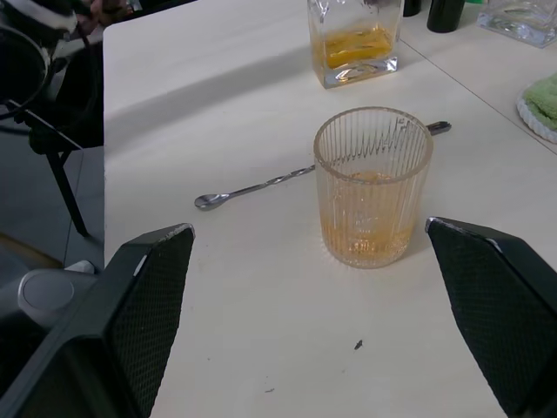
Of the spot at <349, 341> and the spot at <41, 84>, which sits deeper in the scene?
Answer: the spot at <41, 84>
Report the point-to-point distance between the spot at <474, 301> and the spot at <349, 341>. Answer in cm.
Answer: 15.5 centimetres
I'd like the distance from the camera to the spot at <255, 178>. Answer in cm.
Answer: 32.1 centimetres
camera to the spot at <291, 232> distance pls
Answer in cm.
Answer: 28.0 centimetres
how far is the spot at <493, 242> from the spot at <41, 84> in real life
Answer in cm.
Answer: 38.4 centimetres
